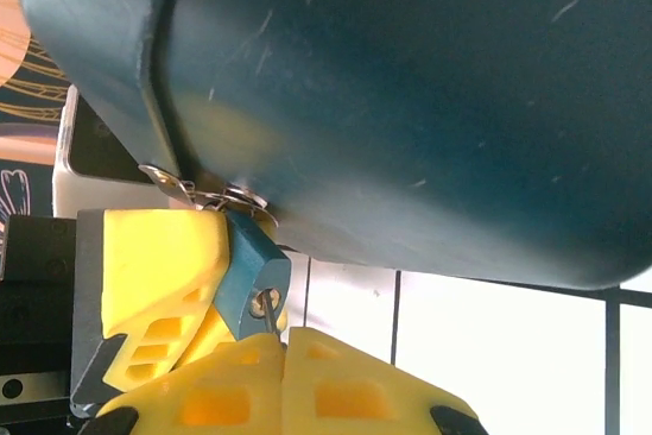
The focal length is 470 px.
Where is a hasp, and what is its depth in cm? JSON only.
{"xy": [169, 182], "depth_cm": 11.6}
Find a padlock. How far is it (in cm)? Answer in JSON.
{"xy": [254, 271], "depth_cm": 10.7}
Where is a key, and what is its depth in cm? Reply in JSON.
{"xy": [268, 304], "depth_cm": 10.9}
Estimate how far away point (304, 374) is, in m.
0.07
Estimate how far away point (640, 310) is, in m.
0.12
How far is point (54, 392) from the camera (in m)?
0.16
